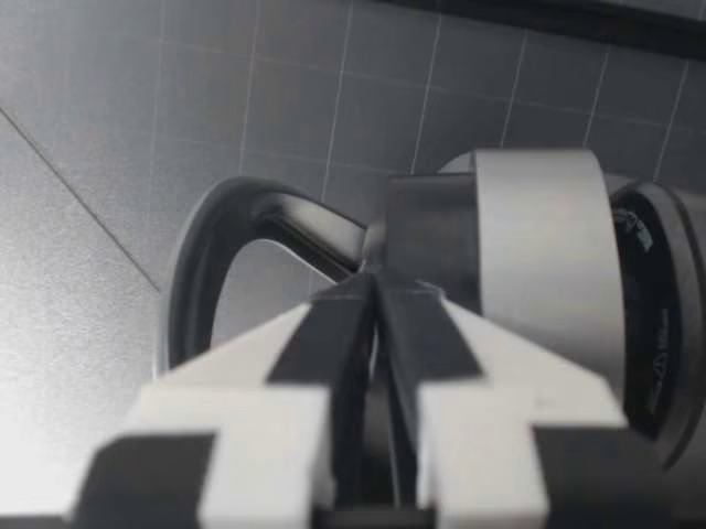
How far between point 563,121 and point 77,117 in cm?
26.6

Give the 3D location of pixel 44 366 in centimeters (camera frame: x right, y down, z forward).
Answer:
(-20.1, 6.5, 42.9)

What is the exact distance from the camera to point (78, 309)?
41.5 cm

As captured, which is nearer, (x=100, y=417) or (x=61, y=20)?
(x=61, y=20)

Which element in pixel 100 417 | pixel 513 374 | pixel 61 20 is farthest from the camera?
pixel 100 417

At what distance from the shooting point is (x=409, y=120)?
389 millimetres

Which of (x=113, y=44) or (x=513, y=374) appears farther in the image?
(x=113, y=44)

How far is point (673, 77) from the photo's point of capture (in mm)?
388

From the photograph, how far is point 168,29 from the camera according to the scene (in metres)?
0.367

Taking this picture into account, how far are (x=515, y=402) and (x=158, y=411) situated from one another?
32 mm

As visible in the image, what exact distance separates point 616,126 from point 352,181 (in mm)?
152

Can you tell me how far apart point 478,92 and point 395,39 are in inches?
2.12

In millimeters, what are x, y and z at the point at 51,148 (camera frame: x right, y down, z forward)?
(-177, -62, 385)

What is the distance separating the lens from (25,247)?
40.3 cm

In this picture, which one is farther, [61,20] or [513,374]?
[61,20]

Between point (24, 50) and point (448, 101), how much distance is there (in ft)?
0.742

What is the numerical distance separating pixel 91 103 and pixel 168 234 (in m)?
0.081

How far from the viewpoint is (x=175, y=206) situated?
0.395 m

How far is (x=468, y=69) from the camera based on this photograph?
381mm

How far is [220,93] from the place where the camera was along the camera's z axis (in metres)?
0.377

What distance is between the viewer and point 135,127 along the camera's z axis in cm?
38.1

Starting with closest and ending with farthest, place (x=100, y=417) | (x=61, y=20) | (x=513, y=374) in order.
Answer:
(x=513, y=374) < (x=61, y=20) < (x=100, y=417)

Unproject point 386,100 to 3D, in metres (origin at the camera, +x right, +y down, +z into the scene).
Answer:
(0.006, -0.087, 0.383)
